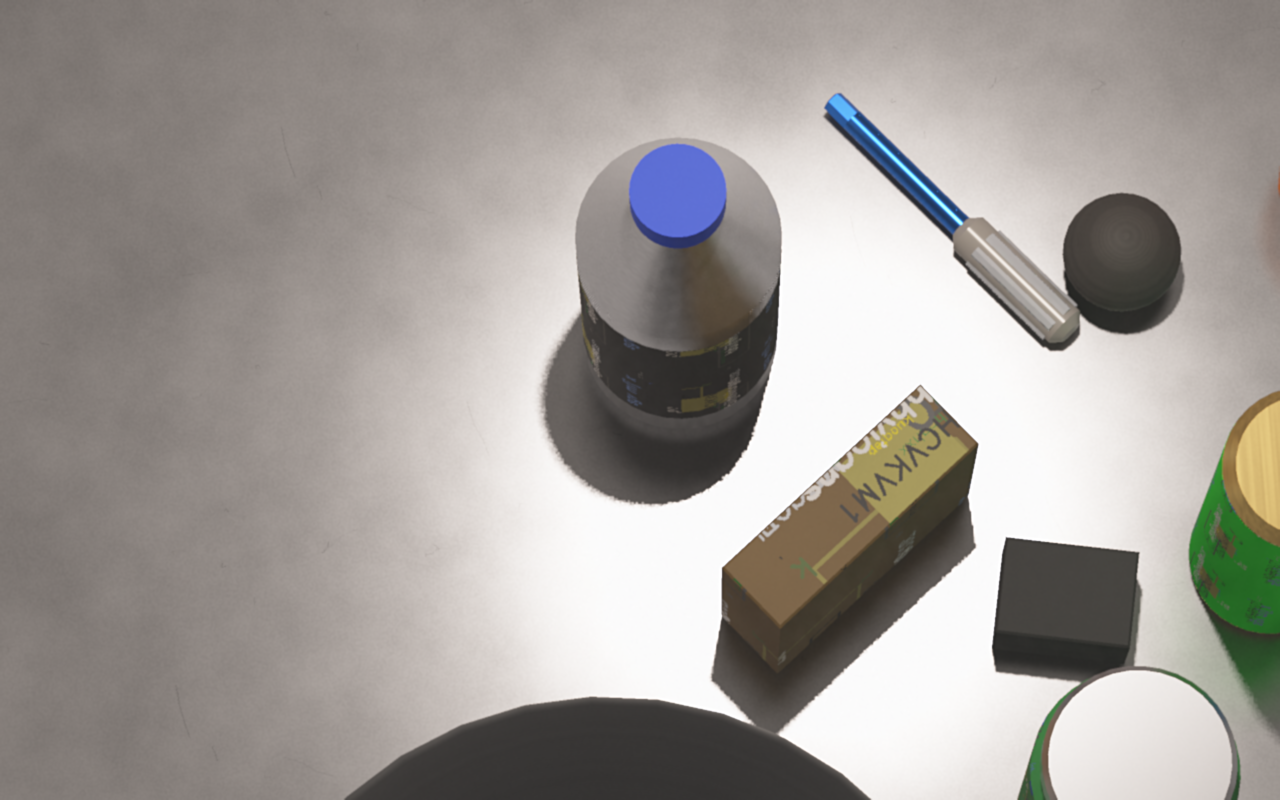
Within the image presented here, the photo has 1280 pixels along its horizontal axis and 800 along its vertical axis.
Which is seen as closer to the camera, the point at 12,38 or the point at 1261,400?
the point at 1261,400

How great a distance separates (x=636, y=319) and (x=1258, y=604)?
229 mm

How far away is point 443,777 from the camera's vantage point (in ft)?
5.97

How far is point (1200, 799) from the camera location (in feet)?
5.63

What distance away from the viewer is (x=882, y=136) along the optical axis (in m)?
1.88

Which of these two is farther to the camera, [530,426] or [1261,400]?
[530,426]

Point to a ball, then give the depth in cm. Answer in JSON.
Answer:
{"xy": [1121, 252], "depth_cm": 184.1}

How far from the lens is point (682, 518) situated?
6.105 ft

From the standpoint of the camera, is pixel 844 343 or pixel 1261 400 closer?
pixel 1261 400

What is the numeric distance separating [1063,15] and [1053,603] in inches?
8.43

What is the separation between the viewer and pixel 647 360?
1785 millimetres

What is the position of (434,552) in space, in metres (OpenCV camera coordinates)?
(-0.069, 0.051, 1.859)

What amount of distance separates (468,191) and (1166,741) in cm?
33.0

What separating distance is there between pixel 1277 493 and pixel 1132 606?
113mm

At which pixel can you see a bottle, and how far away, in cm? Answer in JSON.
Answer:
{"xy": [679, 281], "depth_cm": 173.3}

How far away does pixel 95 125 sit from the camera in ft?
6.22

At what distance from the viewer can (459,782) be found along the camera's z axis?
1822 mm

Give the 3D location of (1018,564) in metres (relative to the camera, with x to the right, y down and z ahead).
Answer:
(0.125, 0.054, 1.827)

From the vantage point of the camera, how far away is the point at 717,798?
1.82 metres
